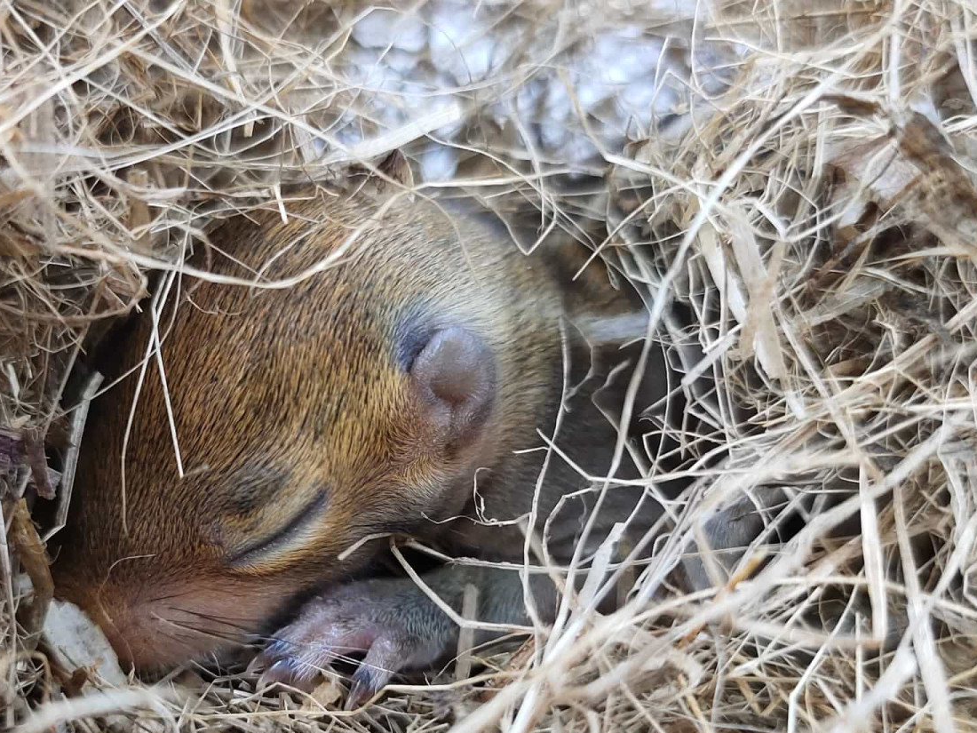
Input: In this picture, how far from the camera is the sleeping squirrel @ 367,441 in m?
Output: 0.10
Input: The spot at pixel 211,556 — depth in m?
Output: 0.10
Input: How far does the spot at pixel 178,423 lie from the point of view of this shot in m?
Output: 0.10
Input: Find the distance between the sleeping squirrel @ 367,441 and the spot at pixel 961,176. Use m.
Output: 0.04
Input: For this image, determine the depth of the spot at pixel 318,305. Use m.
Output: 0.10
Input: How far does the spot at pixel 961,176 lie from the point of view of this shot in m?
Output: 0.09
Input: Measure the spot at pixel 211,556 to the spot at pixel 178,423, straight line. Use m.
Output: 0.01
